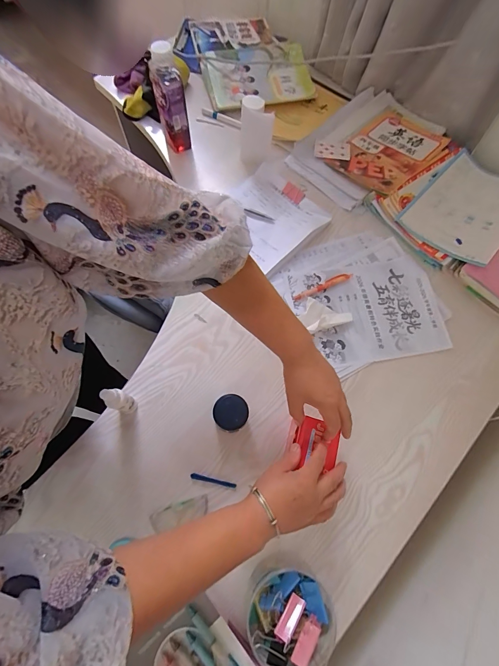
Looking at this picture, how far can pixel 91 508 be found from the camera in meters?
0.494

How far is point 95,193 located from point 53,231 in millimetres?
52

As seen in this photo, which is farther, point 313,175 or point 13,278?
point 313,175

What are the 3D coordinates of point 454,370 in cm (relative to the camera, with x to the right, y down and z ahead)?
(39.5, 7.2, 61.4)

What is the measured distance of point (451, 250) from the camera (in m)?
0.672

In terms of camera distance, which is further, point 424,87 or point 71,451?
point 424,87

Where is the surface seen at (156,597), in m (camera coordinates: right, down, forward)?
(-0.086, 0.244, 0.296)

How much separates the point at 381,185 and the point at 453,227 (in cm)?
18.4

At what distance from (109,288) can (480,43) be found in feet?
2.746

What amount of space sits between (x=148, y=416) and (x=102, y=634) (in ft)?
1.064

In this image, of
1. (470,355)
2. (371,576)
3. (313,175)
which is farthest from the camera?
(313,175)

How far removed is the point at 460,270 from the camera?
2.170 ft

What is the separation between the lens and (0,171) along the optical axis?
0.190m

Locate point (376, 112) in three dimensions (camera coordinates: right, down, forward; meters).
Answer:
(0.331, -0.574, 0.831)

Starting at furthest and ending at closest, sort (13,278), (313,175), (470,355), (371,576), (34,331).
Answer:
(313,175)
(470,355)
(371,576)
(34,331)
(13,278)

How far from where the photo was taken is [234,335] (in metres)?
0.617

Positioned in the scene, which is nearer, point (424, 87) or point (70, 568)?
point (70, 568)

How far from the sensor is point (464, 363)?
61.9 centimetres

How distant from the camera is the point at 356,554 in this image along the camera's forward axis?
49.1 centimetres

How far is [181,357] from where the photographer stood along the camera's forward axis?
0.595 m

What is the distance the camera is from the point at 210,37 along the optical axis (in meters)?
0.893

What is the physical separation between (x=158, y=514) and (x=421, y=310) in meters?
0.611

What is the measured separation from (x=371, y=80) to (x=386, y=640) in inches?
45.39
